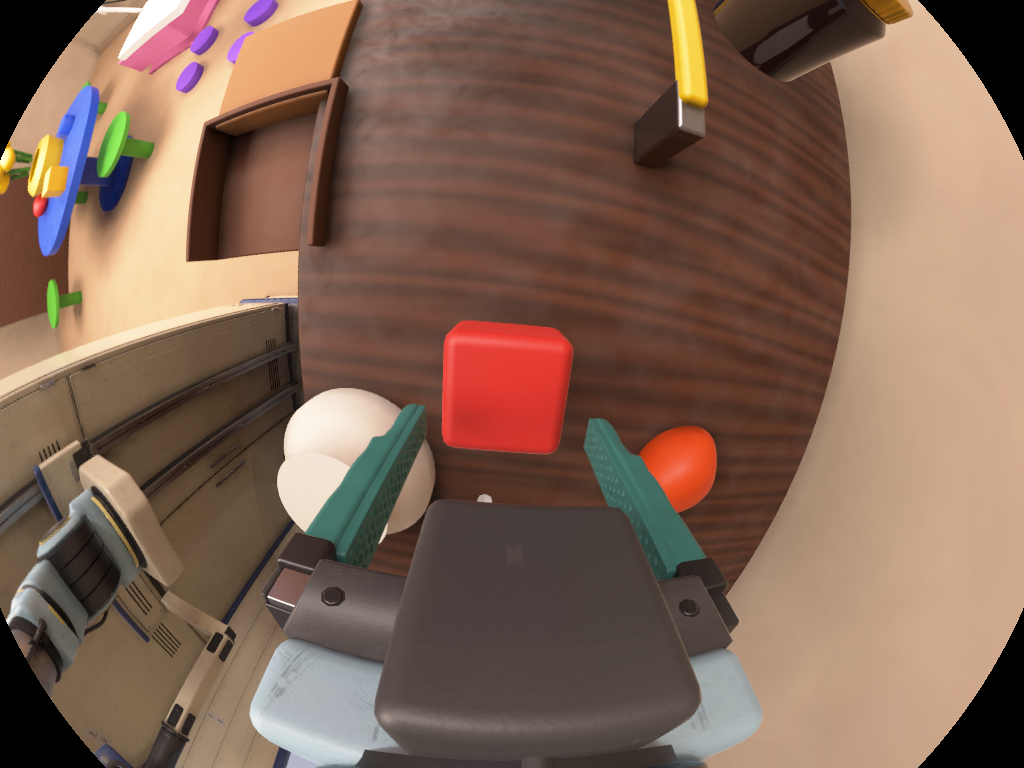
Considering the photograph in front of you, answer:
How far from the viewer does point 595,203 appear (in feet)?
0.74

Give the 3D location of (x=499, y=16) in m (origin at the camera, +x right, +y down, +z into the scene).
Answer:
(-0.011, -0.316, 0.164)

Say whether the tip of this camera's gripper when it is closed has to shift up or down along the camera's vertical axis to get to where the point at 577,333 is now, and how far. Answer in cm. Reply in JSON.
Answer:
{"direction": "up", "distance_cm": 6.1}

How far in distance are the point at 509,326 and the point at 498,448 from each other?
7.2 cm

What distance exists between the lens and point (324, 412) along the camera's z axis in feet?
0.79

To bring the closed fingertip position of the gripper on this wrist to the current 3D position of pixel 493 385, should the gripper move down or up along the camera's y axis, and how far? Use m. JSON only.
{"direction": "up", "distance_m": 0.021}

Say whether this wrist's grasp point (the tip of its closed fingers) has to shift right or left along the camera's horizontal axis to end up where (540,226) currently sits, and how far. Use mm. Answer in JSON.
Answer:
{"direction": "right", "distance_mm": 24}

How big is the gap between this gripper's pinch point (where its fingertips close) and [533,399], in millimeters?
23

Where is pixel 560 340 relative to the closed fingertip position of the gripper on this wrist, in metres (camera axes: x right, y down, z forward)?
(0.028, -0.045, 0.007)

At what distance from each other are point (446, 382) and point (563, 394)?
0.06 metres

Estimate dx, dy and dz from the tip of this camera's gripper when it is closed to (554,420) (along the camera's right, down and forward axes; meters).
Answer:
(0.026, -0.002, 0.017)

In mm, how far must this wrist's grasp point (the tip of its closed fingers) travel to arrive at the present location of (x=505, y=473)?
142

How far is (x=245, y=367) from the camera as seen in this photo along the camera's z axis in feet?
2.31

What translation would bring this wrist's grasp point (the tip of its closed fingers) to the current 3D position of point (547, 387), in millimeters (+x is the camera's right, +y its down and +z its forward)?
(21, -20, 11)

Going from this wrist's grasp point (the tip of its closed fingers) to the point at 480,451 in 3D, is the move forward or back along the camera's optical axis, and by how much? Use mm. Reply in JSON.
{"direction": "forward", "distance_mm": 121}

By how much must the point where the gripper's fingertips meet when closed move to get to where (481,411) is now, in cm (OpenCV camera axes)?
(-1.4, -0.7, 1.4)

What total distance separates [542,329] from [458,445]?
84mm

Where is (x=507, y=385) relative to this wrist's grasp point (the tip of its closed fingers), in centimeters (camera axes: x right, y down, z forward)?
(0.0, -2.1, 1.0)

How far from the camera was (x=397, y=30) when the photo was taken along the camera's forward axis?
164 mm

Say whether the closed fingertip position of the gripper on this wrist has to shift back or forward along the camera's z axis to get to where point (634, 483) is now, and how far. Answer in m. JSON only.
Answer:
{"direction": "back", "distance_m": 0.057}
